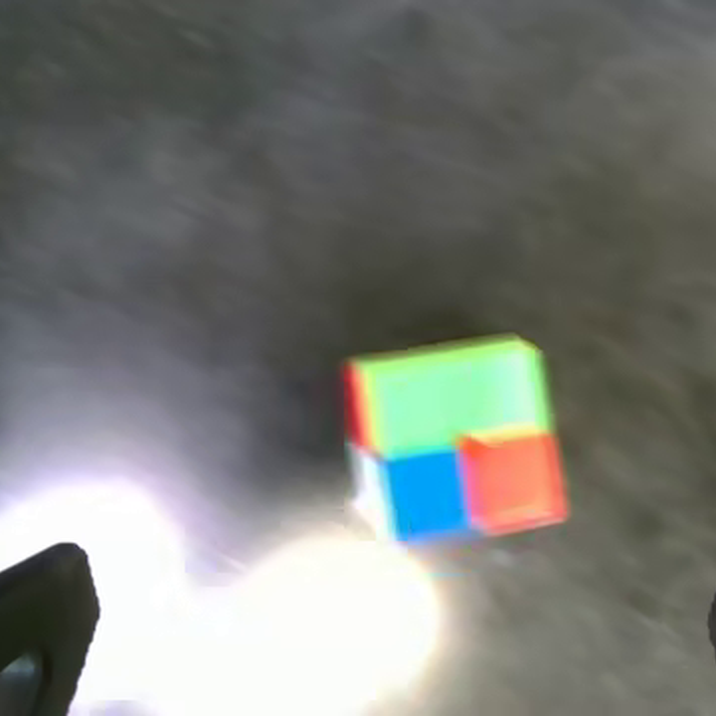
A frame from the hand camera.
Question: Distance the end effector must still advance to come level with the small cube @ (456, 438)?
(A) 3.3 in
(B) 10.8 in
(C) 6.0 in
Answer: (A) 3.3 in

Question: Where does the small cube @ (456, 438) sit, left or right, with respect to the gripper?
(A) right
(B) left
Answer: (A) right

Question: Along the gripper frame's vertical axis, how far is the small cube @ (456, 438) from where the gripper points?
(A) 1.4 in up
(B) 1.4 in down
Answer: (B) 1.4 in down

